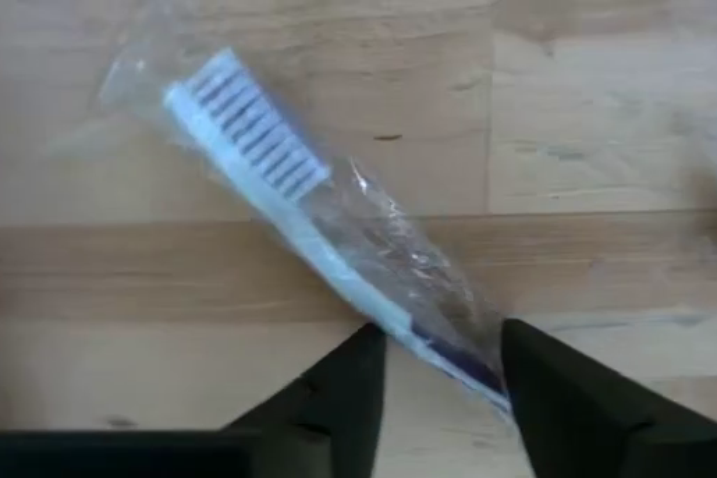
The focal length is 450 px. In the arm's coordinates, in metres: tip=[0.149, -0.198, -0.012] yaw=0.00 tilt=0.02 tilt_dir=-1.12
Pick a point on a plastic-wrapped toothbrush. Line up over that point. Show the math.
Plastic-wrapped toothbrush: at (322, 241)
Where the gripper would land: (440, 334)
Offset right in the image ≈ -0.026 m
Offset up in the image ≈ 0.026 m
Image right, in the arm's axes = (cos(yaw), sin(yaw)) = (cos(0.00), sin(0.00)) = (1.000, 0.000)
Image up, in the arm's axes = (-sin(yaw), cos(yaw)) = (0.000, 1.000)
Move = offset right * image right + offset up * image up = -0.026 * (1.000, 0.000) + 0.026 * (0.000, 1.000) = (-0.026, 0.026) m
Target = tip + move = (0.149, -0.198) + (-0.026, 0.026) = (0.123, -0.172) m
Length of the move = sqrt((-0.026)^2 + 0.026^2) = 0.037 m
Lined up before the move (within 0.02 m)? 0.037 >= 0.02, so no
